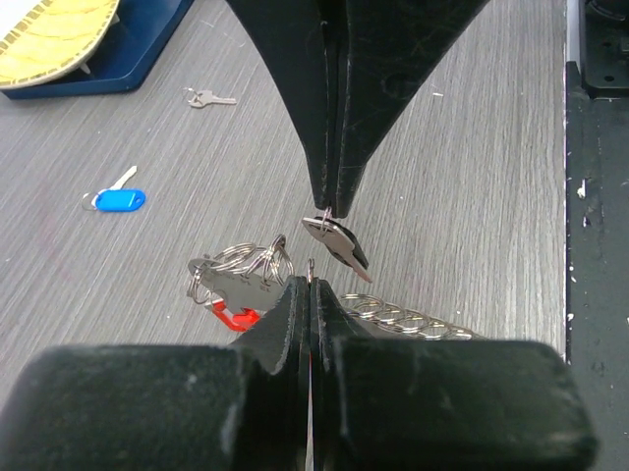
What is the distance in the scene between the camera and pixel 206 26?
464 millimetres

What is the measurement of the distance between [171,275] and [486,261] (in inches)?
8.82

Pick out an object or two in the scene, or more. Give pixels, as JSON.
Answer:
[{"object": "key", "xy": [336, 245]}]

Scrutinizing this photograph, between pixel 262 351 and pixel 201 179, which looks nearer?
pixel 262 351

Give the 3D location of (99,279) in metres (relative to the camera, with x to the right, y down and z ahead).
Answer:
(-0.173, 0.033, 0.307)

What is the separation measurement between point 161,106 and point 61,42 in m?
0.23

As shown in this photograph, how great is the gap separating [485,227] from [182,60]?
1.240 feet

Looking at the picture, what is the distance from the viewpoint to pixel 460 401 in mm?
31

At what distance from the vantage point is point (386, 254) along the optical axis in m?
0.26

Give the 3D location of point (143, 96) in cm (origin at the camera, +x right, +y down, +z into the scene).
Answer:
(-18.8, -15.4, 41.9)

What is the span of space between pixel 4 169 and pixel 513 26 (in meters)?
0.53

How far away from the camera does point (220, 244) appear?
29.8cm

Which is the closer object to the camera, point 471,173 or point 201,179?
point 471,173

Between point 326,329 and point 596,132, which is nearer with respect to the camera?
point 326,329

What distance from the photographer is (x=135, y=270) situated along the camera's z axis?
0.996 feet

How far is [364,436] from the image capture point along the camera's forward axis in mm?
30

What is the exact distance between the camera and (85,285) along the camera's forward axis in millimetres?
307

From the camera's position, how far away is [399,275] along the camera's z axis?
0.832 feet
